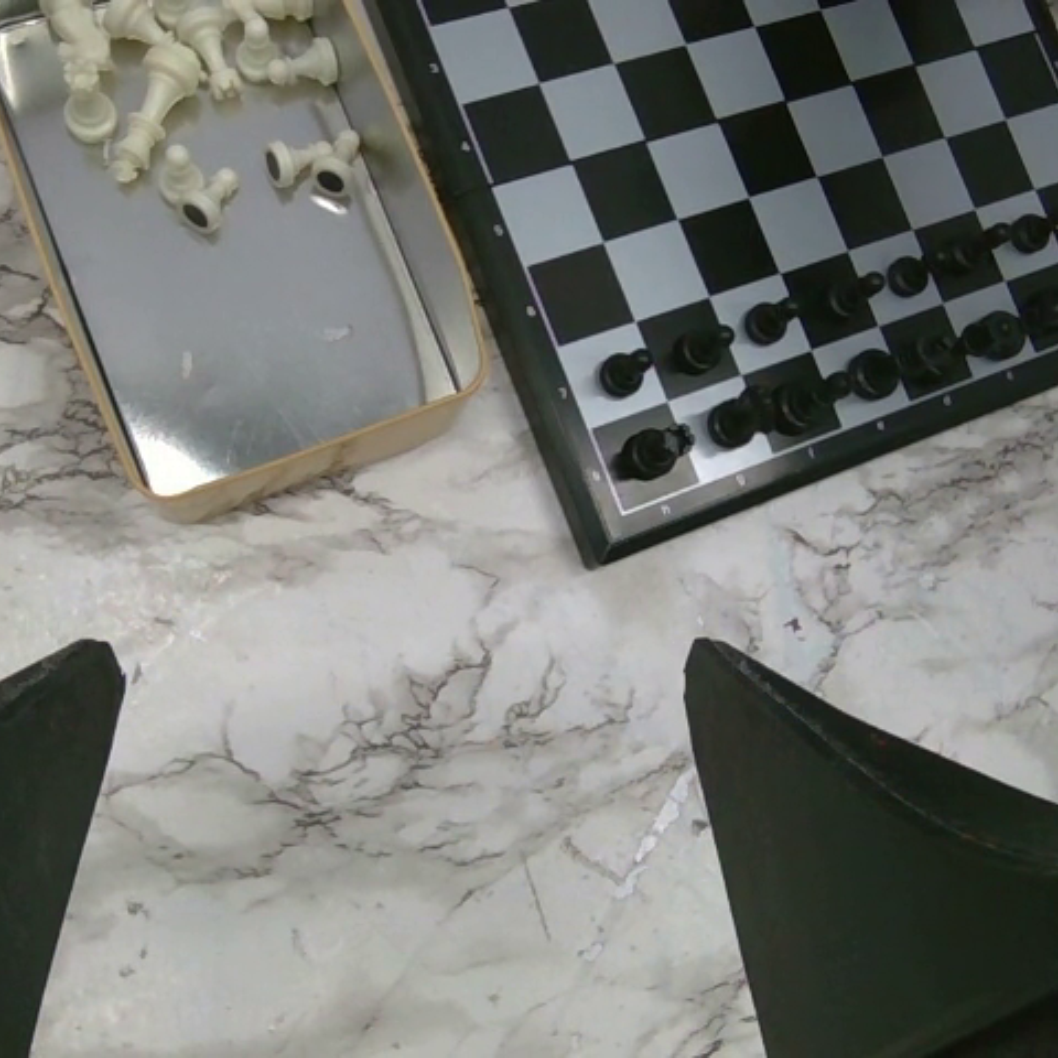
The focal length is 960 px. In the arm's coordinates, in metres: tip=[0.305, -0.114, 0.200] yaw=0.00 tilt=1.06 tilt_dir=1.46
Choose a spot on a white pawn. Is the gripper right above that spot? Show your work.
White pawn: at (173, 65)
Where the gripper would land: (322, 687)
Offset right in the picture ≈ -0.057 m
Offset up in the picture ≈ 0.213 m
Picture right, in the arm's axes = (cos(yaw), sin(yaw)) = (cos(0.00), sin(0.00)) = (1.000, 0.000)
Picture up, in the arm's axes = (-sin(yaw), cos(yaw)) = (0.000, 1.000)
Move = offset right × picture right + offset up × picture up = -0.057 × (1.000, 0.000) + 0.213 × (0.000, 1.000) = (-0.057, 0.213) m
Target = tip + move = (0.305, -0.114) + (-0.057, 0.213) = (0.248, 0.099) m
Length of the move = √((-0.057)² + 0.213²) = 0.220 m
Lined up (within 0.02 m)? 0.220 ≥ 0.02, so no
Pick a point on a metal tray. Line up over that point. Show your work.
Metal tray: at (276, 331)
Where the gripper would land: (322, 687)
Offset right in the picture ≈ -0.019 m
Offset up in the picture ≈ 0.124 m
Picture right, in the arm's axes = (cos(yaw), sin(yaw)) = (cos(0.00), sin(0.00)) = (1.000, 0.000)
Picture up, in the arm's axes = (-sin(yaw), cos(yaw)) = (0.000, 1.000)
Move = offset right × picture right + offset up × picture up = -0.019 × (1.000, 0.000) + 0.124 × (0.000, 1.000) = (-0.019, 0.124) m
Target = tip + move = (0.305, -0.114) + (-0.019, 0.124) = (0.286, 0.010) m
Length of the move = √((-0.019)² + 0.124²) = 0.125 m
Lined up before moving (within 0.02 m)? 0.125 ≥ 0.02, so no
